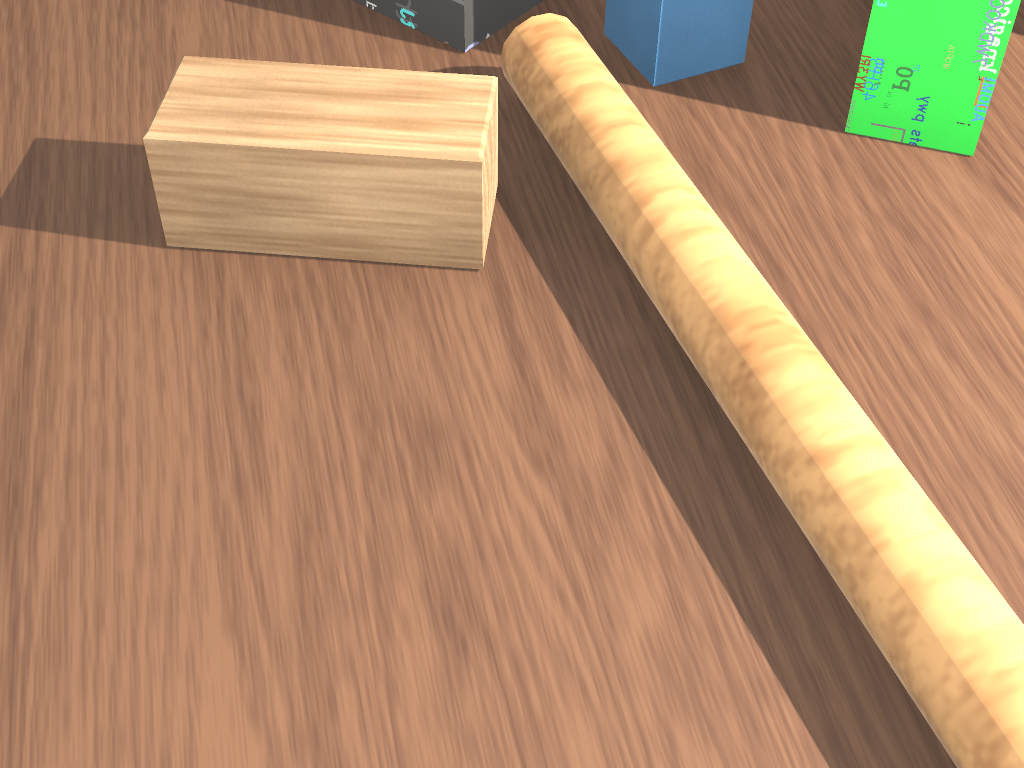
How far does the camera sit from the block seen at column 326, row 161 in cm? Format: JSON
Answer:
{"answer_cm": 33.5}
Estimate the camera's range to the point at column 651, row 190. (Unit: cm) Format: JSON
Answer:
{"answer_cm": 34.0}
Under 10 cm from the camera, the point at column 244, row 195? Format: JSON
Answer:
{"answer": false}
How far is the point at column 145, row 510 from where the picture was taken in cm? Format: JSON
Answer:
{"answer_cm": 30.1}
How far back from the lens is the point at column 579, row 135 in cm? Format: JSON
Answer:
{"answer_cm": 36.2}
